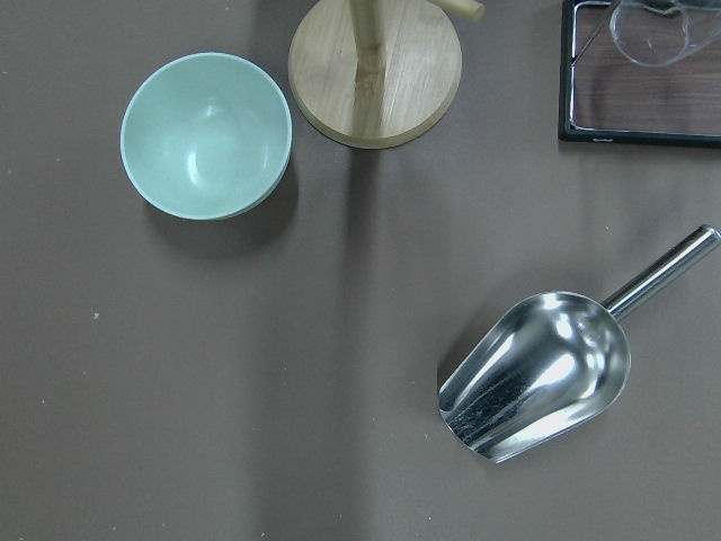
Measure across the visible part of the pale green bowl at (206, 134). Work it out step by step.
Real size ~ 13.3 cm
Edges: (121, 136), (291, 136)
Apparent size = 291 - 121 = 170 px
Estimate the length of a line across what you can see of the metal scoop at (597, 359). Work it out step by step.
Real size ~ 8.3 cm
Edges: (564, 292), (616, 397)
Apparent size = sqrt((616 - 564)**2 + (397 - 292)**2) = 117 px
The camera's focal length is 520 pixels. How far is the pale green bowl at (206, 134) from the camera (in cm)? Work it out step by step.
Depth = focal length * real size / apparent size = 520 * 13.3 / 170 = 40.7 cm
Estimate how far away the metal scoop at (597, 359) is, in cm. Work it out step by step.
Depth = focal length * real size / apparent size = 520 * 8.3 / 117 = 36.9 cm
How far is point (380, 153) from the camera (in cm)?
45.0
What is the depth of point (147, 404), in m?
0.435
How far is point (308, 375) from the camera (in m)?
0.430
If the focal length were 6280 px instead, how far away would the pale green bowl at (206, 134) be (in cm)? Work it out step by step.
Depth = focal length * real size / apparent size = 6280 * 13.3 / 170 = 491.3 cm
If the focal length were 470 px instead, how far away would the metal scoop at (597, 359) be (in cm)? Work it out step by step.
Depth = focal length * real size / apparent size = 470 * 8.3 / 117 = 33.3 cm
